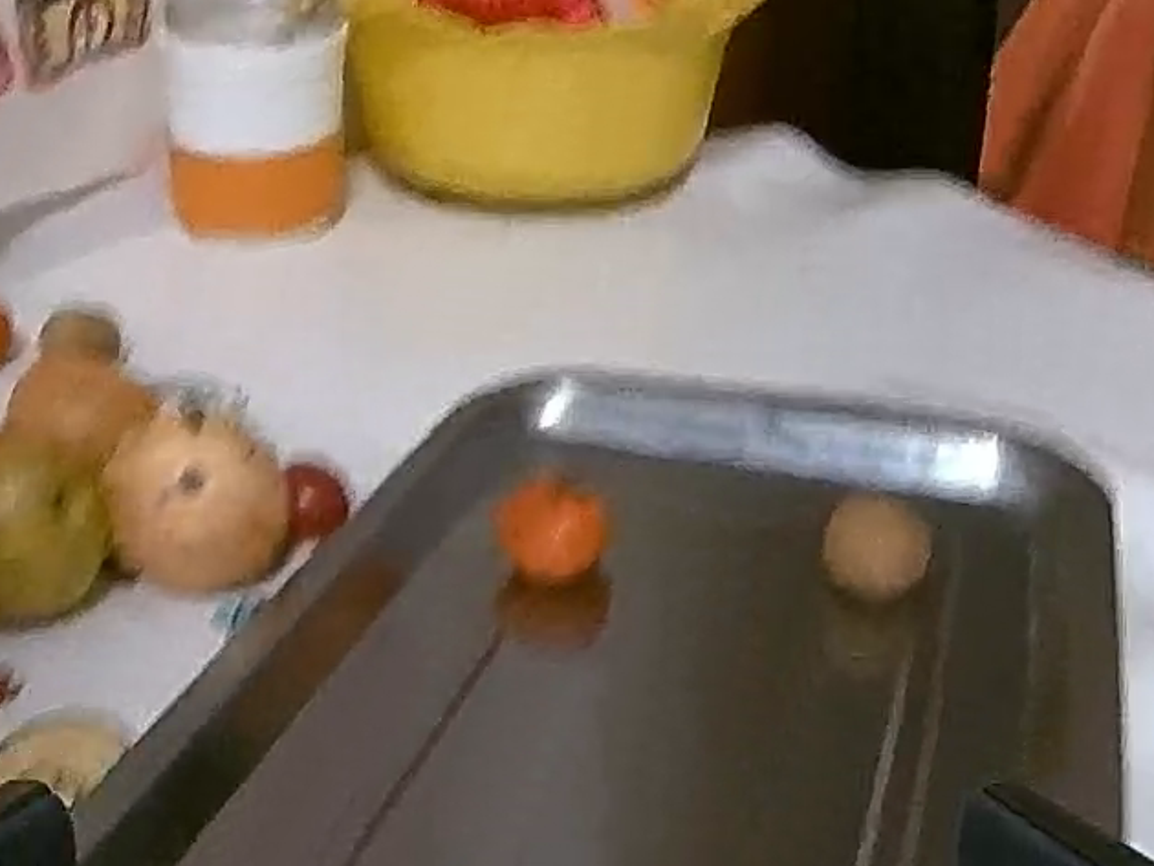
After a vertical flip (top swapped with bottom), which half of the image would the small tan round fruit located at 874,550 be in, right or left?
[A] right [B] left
[A] right

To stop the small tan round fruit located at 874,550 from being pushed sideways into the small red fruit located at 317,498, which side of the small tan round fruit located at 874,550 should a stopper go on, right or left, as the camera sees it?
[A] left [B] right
[A] left

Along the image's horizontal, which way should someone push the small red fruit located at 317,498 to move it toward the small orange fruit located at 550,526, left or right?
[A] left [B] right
[B] right

